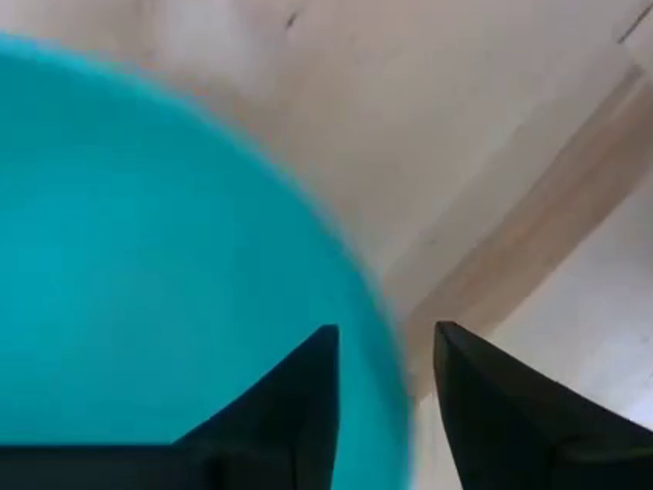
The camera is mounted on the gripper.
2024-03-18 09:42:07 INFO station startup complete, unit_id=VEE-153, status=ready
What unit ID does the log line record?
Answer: VEE-153
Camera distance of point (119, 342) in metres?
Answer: 0.166
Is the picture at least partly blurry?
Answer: Yes, much of it looks soft and out of focus.
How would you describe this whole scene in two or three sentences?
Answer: A smooth, round teal object, like a bowl or plate, fills much of the left side and runs out of the frame. It is seen close up against a pale wooden surface with a browner strip on the right. Two black gripper fingers reach in from the bottom.
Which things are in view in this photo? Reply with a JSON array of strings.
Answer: ["round teal object", "pale wooden surface", "black gripper fingers"]
